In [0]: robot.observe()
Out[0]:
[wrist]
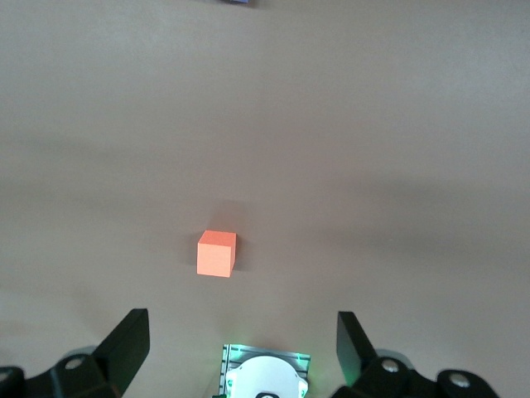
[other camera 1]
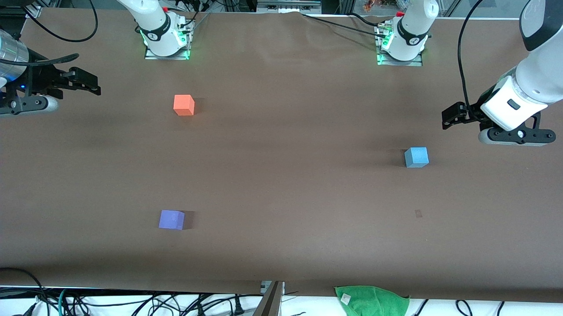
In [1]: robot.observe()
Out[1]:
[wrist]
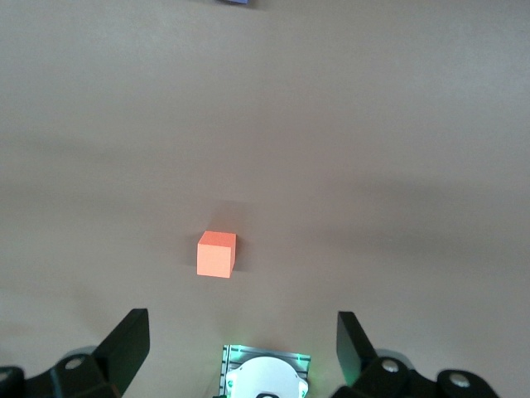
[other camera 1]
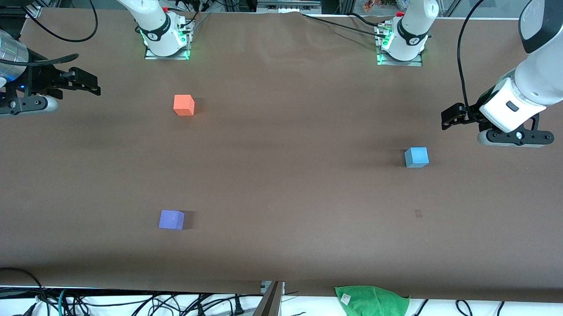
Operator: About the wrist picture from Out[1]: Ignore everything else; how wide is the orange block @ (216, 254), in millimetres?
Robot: 70
